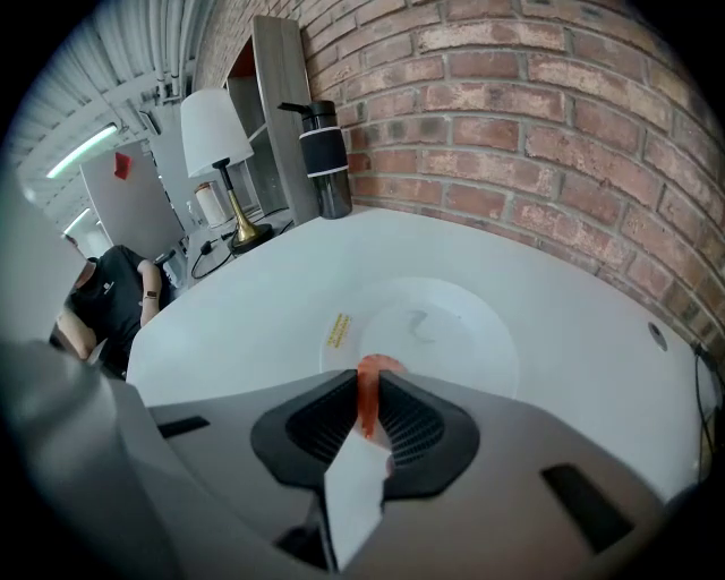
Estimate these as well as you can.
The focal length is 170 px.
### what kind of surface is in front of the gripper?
It's a smooth white tabletop.

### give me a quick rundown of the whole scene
A gripper is holding something orange-red and white over a pale round plate on a white table. A dark bottle and a lamp with a white shade stand toward the back, next to a brick wall. Someone in a dark shirt is sitting off to the left.

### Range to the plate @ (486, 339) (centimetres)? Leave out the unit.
11.9

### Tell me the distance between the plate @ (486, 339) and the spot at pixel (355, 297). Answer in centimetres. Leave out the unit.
12.1

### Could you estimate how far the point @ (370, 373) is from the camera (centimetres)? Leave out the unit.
11.1

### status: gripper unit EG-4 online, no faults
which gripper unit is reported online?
EG-4

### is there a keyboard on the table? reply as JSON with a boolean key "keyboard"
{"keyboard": false}

